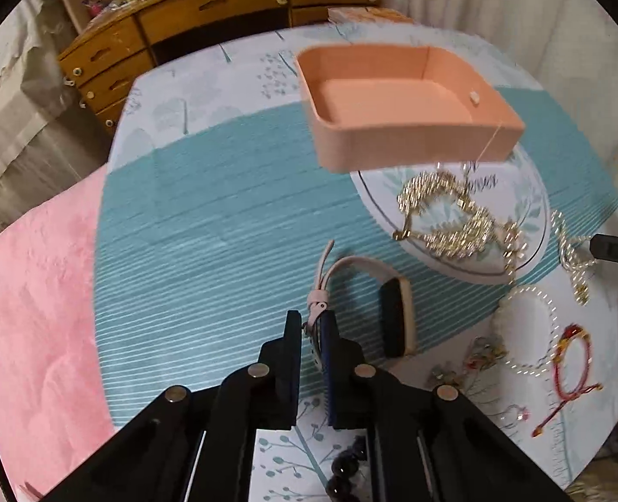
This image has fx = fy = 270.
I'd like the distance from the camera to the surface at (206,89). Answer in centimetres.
24.6 centimetres

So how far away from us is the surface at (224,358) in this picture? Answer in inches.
5.7 inches

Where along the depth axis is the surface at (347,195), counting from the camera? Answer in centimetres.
18.3 centimetres

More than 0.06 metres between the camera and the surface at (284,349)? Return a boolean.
true

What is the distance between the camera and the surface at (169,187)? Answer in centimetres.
19.5 centimetres

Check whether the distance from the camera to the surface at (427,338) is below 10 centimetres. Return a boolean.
false

